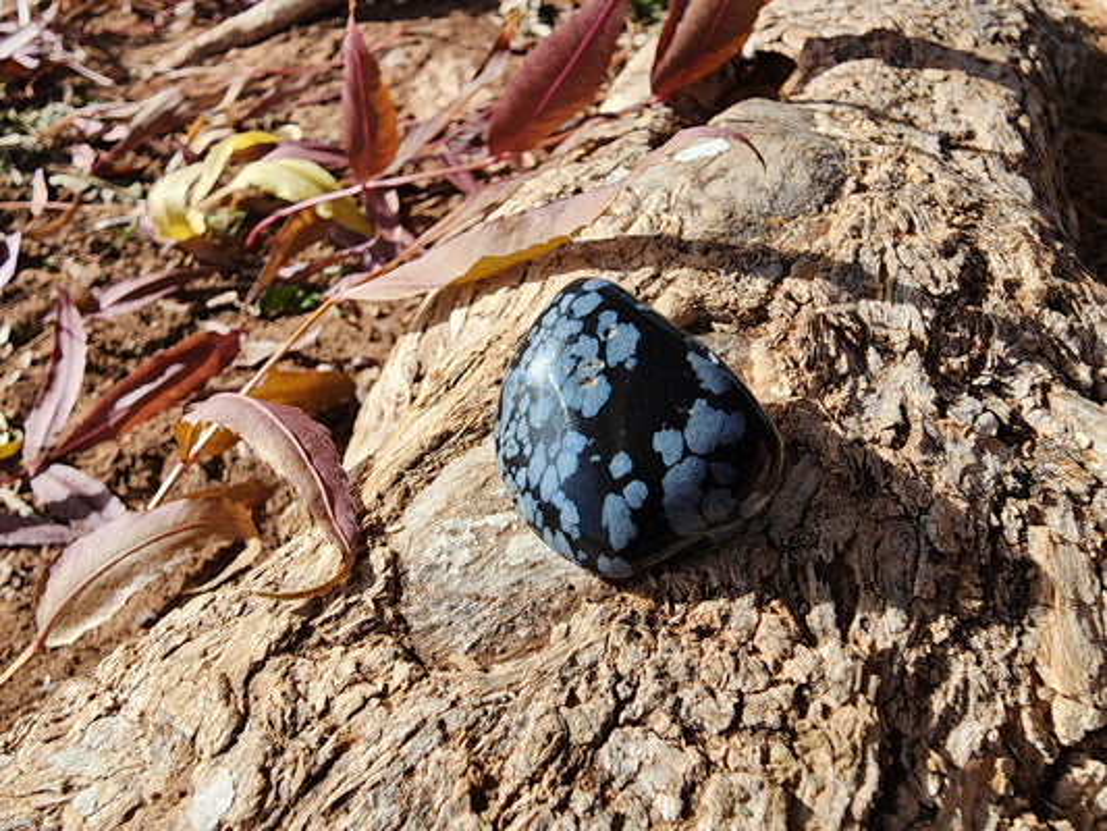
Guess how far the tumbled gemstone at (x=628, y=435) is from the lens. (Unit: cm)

The depth is 13.8 cm.

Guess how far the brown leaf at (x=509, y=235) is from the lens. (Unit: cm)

The depth is 16.4 cm.

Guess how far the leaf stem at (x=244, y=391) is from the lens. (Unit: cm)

The depth is 17.2 cm.

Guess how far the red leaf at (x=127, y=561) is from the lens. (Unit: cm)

The depth is 16.0 cm.

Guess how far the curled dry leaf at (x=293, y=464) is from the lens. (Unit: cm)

The depth is 15.0 cm.

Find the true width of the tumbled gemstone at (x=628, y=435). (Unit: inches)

It measures about 1.0 in.

